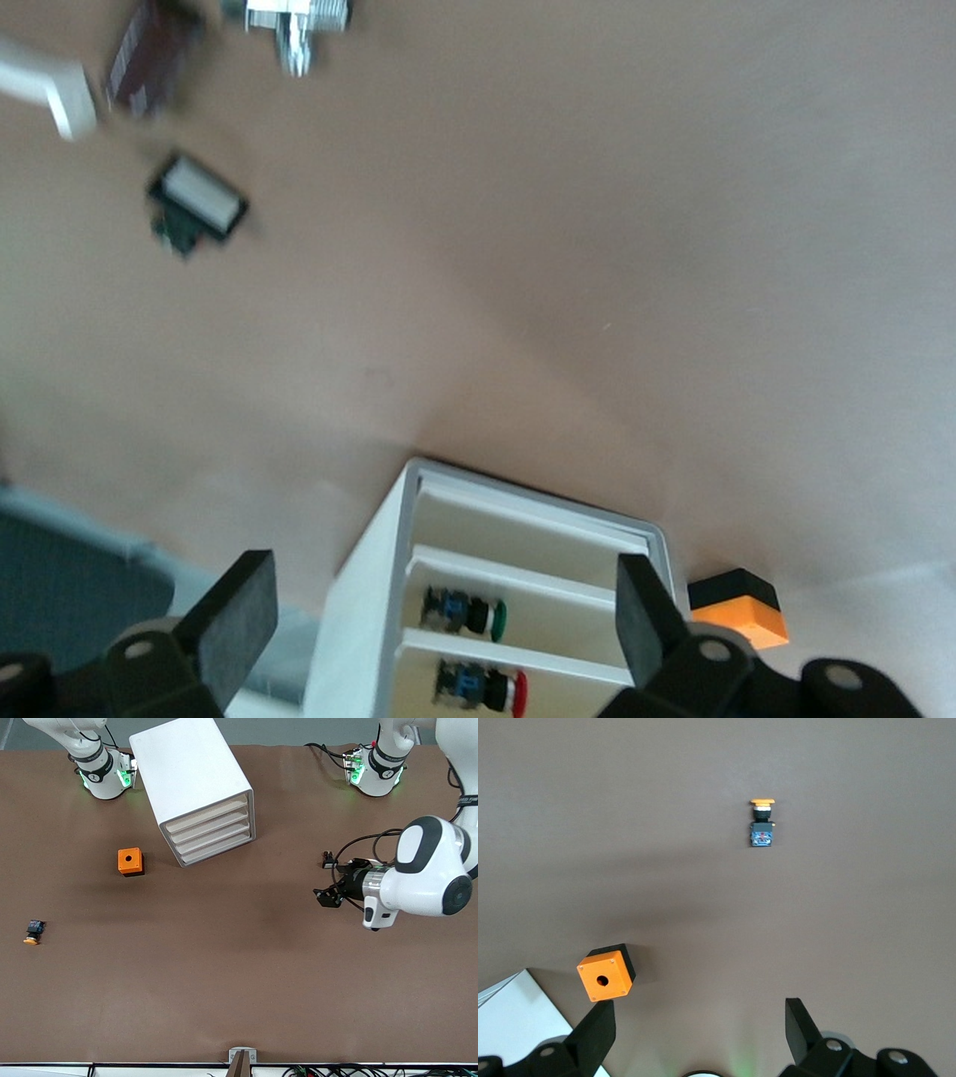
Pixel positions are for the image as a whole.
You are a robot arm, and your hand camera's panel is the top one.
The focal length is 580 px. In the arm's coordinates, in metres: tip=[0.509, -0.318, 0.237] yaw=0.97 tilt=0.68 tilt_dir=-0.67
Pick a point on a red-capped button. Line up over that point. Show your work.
Red-capped button: at (482, 687)
Going straight down, the gripper lands at: (484, 183)
Error right in the picture ≈ -0.001 m
Error up in the picture ≈ -0.373 m
Picture right, in the arm's axes = (cos(yaw), sin(yaw)) = (cos(0.97), sin(0.97)) = (0.565, 0.825)
Picture up, in the arm's axes = (-sin(yaw), cos(yaw)) = (-0.825, 0.565)
Move = error right · picture right + error up · picture up = -0.001 · (0.565, 0.825) + (-0.373) · (-0.825, 0.565) = (0.307, -0.212) m
Goal = tip + move = (0.509, -0.318) + (0.307, -0.212) = (0.816, -0.530) m
Length of the move = √(0.307² + (-0.212)²) = 0.373 m
Lined up already (within 0.02 m)? 0.373 ≥ 0.02, so no
